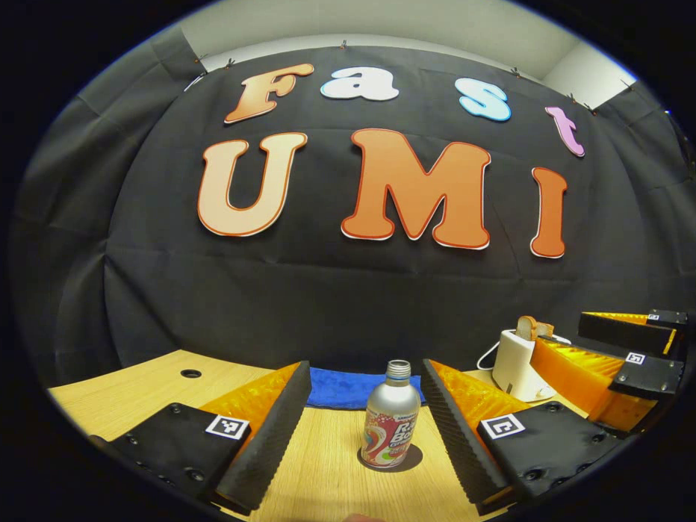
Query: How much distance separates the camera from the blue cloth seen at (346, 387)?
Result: Depth: 46.5 cm.
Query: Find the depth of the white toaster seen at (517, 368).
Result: Somewhere near 36.9 cm.
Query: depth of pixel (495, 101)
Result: The camera is 50.1 cm from pixel (495, 101).
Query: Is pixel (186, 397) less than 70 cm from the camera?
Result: Yep
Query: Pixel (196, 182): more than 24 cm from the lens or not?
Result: Yep
